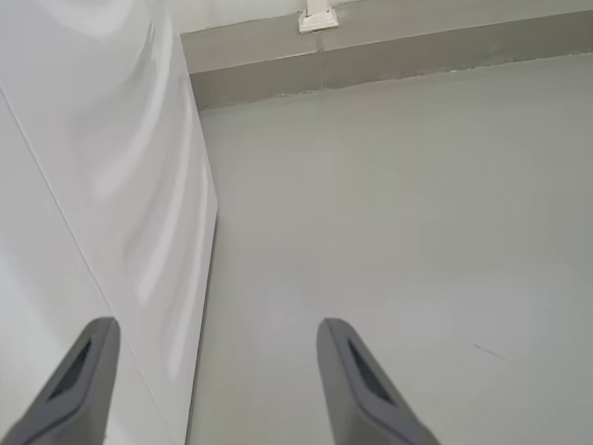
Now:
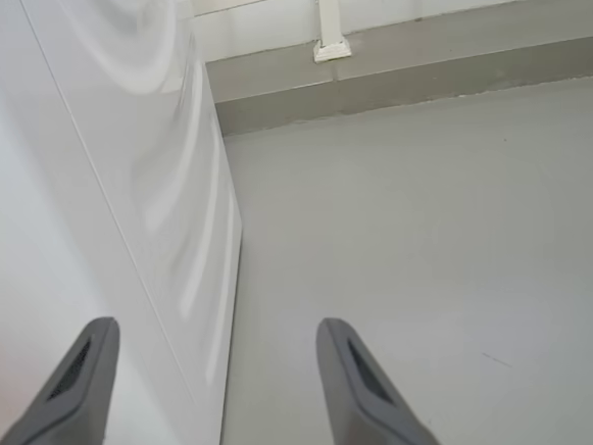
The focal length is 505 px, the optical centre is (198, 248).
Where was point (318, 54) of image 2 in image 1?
[303, 24]
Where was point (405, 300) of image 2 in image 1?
[391, 286]
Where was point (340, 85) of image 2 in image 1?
[325, 56]
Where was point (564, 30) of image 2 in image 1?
[561, 4]
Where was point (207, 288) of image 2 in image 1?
[174, 270]
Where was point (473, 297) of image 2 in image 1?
[463, 283]
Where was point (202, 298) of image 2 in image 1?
[167, 281]
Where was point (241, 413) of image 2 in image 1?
[210, 408]
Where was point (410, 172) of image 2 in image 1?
[398, 150]
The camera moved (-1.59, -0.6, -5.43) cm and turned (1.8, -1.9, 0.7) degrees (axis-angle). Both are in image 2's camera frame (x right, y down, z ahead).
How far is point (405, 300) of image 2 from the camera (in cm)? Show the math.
Match in image 1: (391, 286)
Lens distortion: small
Without the rotation = (391, 286) rotated by (-1.8, 1.9, -0.7) degrees = (412, 300)
Parallax in x = 412 - 405 = 7 px, too small to triangulate
Depth by eye ≈ 59.4 cm
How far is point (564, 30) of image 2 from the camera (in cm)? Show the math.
Match in image 1: (561, 4)
Lens distortion: too large to triangulate
Depth by eye ≈ 87.3 cm
